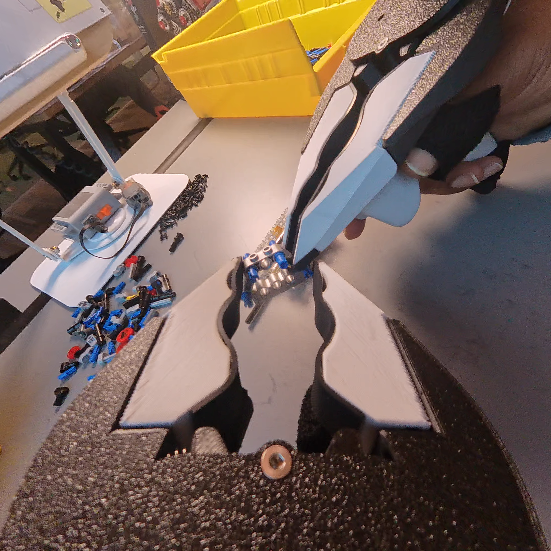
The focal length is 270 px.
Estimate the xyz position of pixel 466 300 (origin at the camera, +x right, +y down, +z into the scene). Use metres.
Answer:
(0.122, 0.017, 0.168)

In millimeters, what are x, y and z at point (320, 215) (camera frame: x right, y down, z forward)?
(22, -28, 130)

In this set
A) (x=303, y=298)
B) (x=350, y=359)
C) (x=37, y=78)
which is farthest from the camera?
(x=37, y=78)

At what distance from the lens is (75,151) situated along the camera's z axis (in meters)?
1.755

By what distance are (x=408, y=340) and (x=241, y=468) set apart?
2.46 inches

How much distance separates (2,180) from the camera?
3485 millimetres

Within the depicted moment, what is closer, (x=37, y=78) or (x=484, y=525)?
(x=484, y=525)

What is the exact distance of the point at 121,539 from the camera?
0.040m

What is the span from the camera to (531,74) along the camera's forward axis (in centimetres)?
12.6

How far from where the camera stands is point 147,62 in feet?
5.778

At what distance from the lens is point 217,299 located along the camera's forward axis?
103 mm

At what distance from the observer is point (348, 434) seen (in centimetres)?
5.7

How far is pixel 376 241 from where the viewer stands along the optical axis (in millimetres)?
220

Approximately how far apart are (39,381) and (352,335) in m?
0.322

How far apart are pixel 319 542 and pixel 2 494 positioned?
302 millimetres

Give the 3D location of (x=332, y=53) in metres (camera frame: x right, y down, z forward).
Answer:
(0.068, -0.255, 0.329)

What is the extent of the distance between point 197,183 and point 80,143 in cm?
263.1

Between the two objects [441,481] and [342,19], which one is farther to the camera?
[342,19]

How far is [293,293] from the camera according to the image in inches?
8.62

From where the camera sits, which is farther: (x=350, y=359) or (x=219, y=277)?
(x=219, y=277)

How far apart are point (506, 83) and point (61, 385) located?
378 mm

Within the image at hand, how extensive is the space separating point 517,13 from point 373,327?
0.511 ft

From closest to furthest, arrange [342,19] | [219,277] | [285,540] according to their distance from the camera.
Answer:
[285,540]
[219,277]
[342,19]
